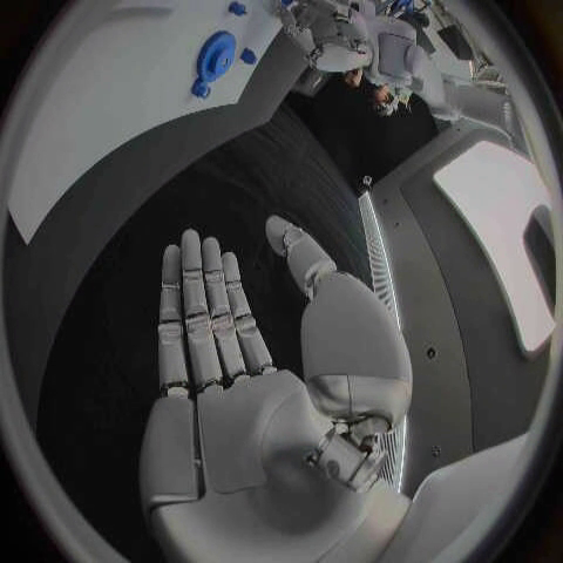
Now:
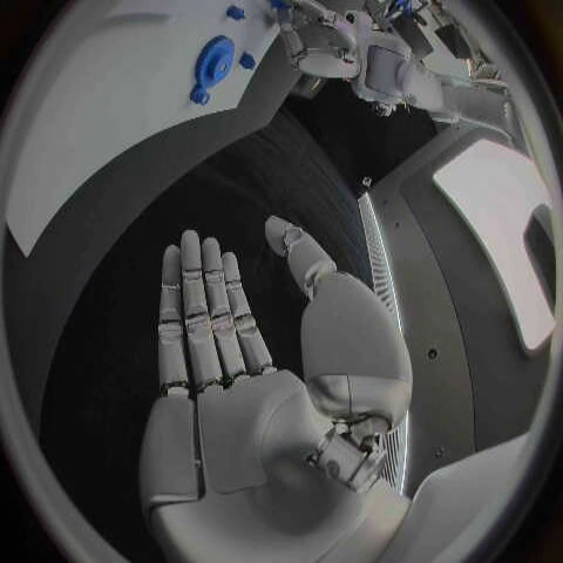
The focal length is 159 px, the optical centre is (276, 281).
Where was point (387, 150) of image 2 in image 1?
[388, 150]
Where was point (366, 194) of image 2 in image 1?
[366, 193]
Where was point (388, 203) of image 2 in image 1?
[388, 203]
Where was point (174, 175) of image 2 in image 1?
[173, 170]
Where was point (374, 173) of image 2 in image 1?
[375, 172]
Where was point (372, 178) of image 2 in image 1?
[372, 178]
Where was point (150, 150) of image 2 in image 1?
[149, 143]
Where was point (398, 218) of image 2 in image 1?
[398, 218]
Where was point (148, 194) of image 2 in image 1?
[147, 188]
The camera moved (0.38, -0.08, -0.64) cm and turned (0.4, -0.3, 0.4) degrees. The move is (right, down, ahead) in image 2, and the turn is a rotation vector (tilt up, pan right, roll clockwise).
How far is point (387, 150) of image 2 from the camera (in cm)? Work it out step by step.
Same point in image 1: (388, 150)
Lens distortion: too large to triangulate
Depth ≈ 192.6 cm
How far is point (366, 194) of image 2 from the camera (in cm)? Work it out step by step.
Same point in image 1: (366, 193)
Lens distortion: too large to triangulate
Depth ≈ 267.7 cm
